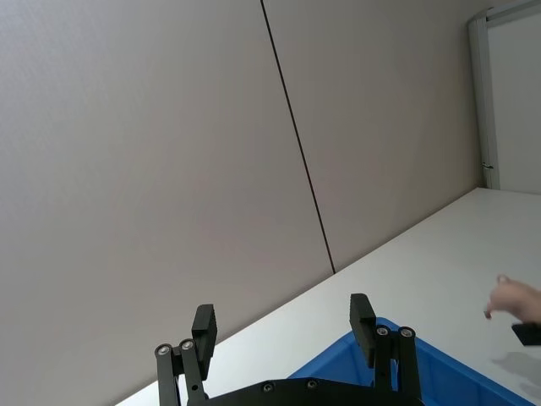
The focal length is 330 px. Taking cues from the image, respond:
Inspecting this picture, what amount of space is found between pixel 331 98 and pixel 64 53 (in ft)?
1.270

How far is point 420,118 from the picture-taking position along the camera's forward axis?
0.661 metres

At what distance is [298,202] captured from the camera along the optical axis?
566 mm

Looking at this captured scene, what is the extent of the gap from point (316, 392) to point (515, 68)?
741 mm

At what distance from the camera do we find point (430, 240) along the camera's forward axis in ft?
2.034

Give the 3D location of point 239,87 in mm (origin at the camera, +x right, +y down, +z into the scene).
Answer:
(-48, -163, 490)

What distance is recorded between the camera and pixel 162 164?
1.504 feet

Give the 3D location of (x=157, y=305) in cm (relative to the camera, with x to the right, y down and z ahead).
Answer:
(-16.7, 15.7, 48.5)

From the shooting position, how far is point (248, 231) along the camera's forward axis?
53.3cm

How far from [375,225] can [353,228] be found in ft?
0.177

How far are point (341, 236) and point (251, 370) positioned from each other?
0.283 metres

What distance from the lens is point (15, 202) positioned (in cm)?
39.0

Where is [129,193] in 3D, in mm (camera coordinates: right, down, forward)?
(-191, -7, 445)

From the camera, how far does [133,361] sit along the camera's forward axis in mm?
480

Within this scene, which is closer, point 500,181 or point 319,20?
point 319,20

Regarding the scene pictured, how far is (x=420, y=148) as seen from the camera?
26.51 inches

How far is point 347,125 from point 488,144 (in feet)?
1.177

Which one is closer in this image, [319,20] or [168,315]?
[168,315]

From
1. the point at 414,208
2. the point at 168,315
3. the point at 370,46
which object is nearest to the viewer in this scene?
the point at 168,315

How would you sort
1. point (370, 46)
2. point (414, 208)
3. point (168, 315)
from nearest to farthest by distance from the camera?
point (168, 315)
point (370, 46)
point (414, 208)

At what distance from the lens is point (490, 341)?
39.0cm

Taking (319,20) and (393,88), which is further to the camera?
(393,88)

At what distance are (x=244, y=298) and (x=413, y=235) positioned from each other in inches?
13.80
